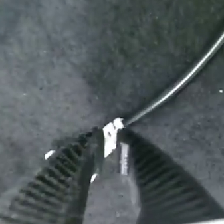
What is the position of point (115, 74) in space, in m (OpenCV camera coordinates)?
(0.001, -0.015, 0.119)

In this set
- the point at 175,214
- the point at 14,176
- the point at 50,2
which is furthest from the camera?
the point at 14,176

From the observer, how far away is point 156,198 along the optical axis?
92 millimetres

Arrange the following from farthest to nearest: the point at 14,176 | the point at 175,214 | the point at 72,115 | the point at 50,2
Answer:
the point at 14,176
the point at 72,115
the point at 50,2
the point at 175,214

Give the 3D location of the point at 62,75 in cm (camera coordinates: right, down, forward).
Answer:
(-2.0, -1.5, 12.4)

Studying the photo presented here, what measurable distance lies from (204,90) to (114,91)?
36 mm

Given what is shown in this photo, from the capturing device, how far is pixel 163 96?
0.395 ft

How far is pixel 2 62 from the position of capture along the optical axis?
125 millimetres

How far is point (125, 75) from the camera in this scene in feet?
0.390

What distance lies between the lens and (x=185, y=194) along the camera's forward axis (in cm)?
9.3

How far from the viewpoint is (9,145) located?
0.146 metres

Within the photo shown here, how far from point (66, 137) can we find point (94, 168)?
2.7 centimetres

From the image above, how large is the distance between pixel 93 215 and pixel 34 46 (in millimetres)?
91

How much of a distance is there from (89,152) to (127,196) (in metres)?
0.047

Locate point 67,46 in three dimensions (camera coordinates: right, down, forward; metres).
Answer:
(-0.017, -0.025, 0.117)

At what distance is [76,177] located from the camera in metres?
0.101

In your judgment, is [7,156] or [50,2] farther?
[7,156]

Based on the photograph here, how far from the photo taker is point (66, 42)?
0.116 metres

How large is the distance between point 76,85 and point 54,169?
3.7 cm

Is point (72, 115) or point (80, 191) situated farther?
point (72, 115)

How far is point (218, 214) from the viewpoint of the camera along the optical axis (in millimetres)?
85
